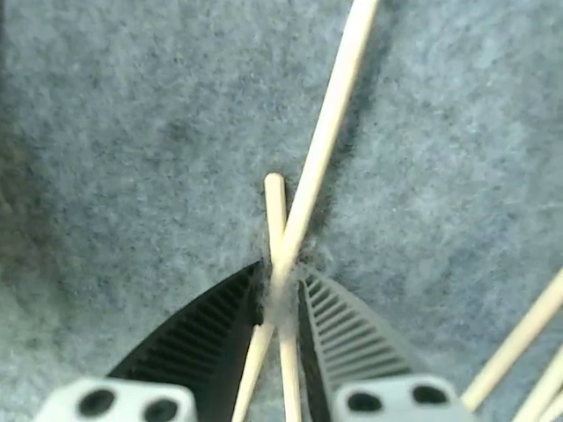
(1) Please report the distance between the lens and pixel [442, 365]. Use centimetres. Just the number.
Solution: 13.3
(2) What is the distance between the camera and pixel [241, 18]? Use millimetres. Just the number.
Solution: 97
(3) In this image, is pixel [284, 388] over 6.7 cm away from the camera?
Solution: Yes
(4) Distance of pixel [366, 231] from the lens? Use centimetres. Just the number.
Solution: 11.6
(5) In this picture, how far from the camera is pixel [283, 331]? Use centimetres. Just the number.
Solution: 12.5
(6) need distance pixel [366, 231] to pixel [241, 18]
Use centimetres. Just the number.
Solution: 6.6
